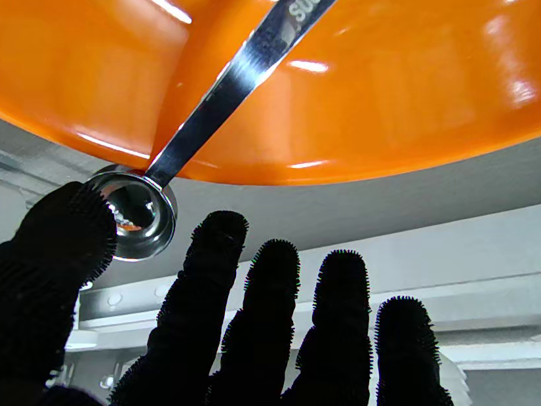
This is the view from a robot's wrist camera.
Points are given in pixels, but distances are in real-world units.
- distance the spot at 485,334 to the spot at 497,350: 1.3 centimeters.
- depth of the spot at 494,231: 32.1 centimeters.
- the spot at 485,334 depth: 29.1 centimeters.
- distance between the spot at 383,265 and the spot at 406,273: 2.1 centimeters.
